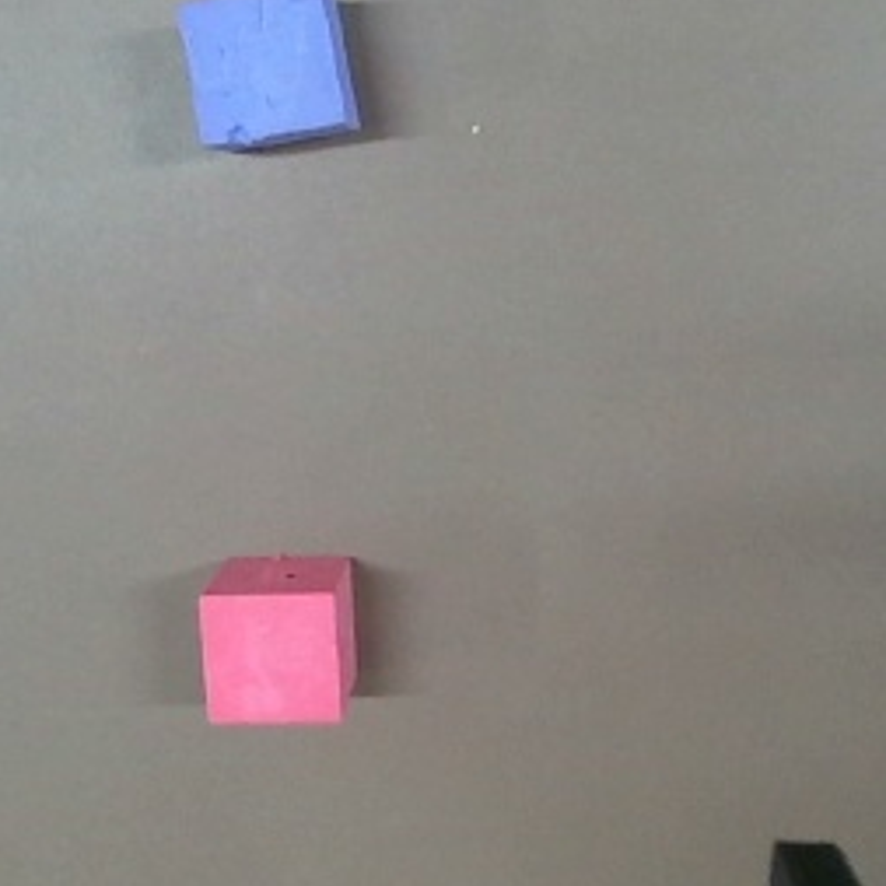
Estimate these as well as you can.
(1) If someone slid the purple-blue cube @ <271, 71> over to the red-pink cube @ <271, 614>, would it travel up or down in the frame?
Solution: Down
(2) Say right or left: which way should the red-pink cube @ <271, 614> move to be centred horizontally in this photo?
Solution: Right
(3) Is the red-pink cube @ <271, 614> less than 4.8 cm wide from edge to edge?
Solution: No
